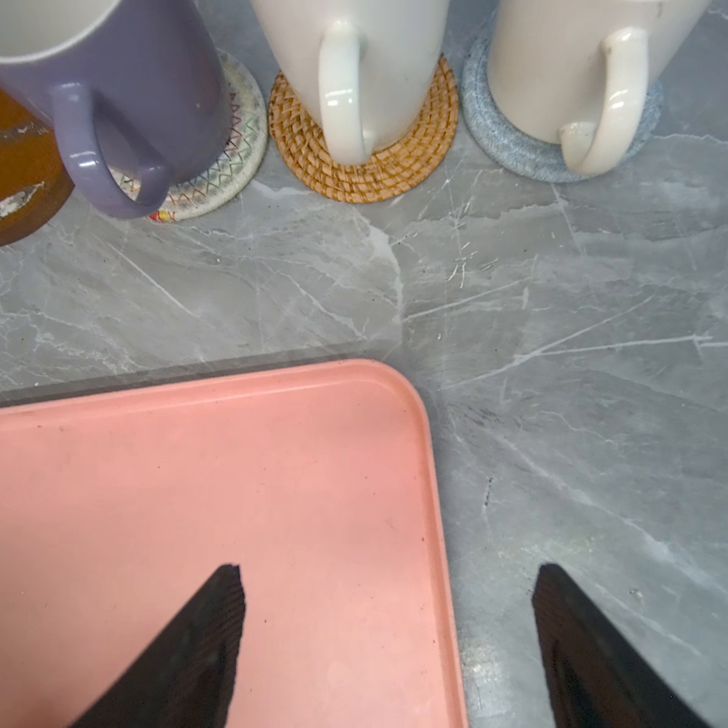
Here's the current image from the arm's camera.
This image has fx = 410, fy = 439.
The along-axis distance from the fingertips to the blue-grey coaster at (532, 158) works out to 17.7 cm.
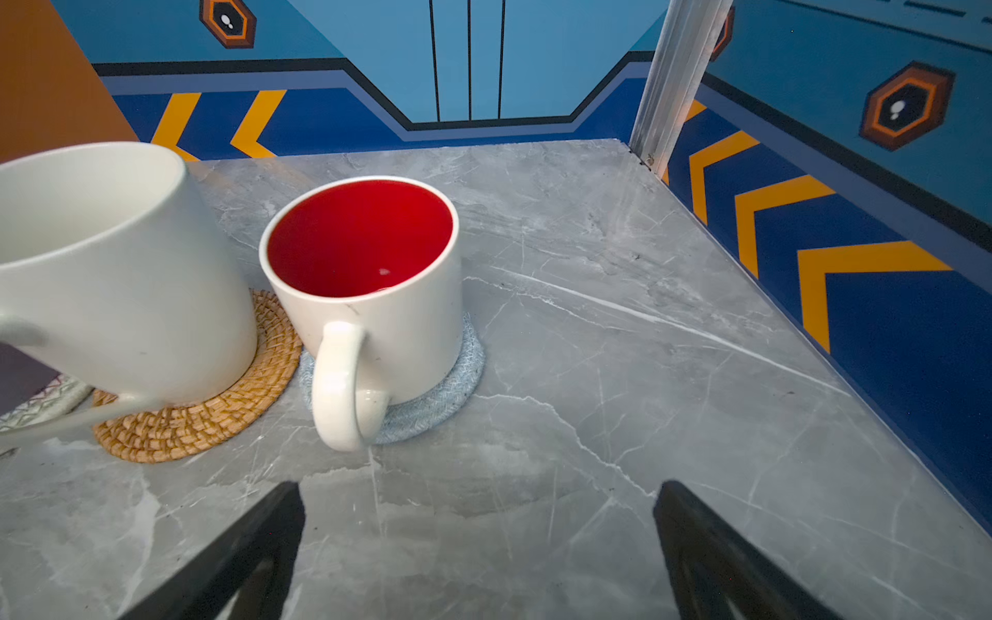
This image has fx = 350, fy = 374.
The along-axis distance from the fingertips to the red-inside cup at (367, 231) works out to 12.8 cm.
